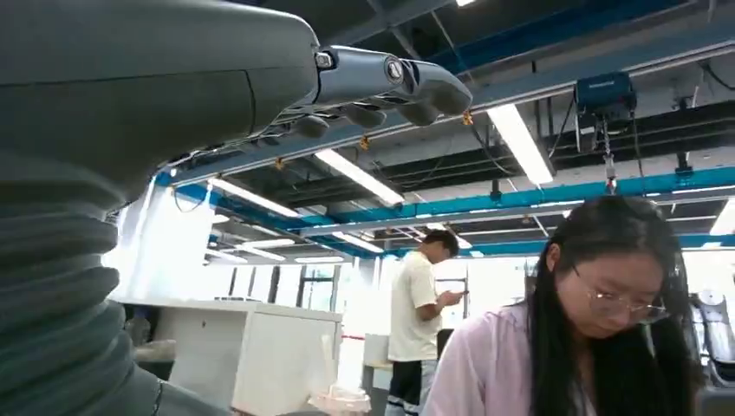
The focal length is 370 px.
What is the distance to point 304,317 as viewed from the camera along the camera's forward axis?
2.170 feet

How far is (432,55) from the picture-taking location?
2561 millimetres
